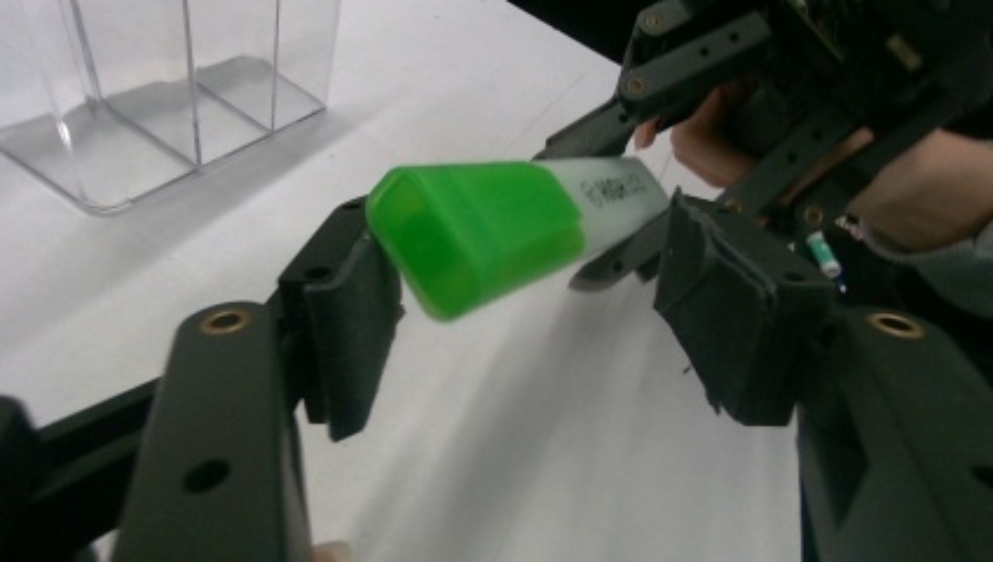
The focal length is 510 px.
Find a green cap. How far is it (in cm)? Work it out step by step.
Pixel: (481, 235)
Edge pixels: (448, 164), (507, 289)
Apparent size = sqrt((507 - 448)^2 + (289 - 164)^2) = 138 px
Real size ≈ 2.5 cm
Distance = focal length * real size / apparent size = 510 * 2.5 / 138 = 9.2 cm
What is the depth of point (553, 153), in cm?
14.6
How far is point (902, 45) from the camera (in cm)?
14.1
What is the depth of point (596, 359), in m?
0.23
